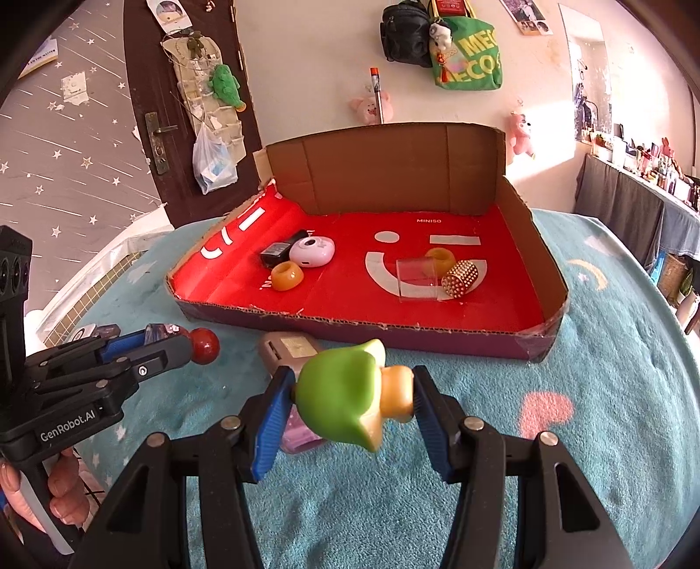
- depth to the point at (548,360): 170 mm.
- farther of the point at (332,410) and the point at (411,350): The point at (411,350).
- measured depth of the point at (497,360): 183 mm.
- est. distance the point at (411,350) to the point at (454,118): 1324 mm.
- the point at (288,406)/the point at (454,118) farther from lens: The point at (454,118).
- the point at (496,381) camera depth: 170 mm.
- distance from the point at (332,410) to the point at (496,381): 140 mm.
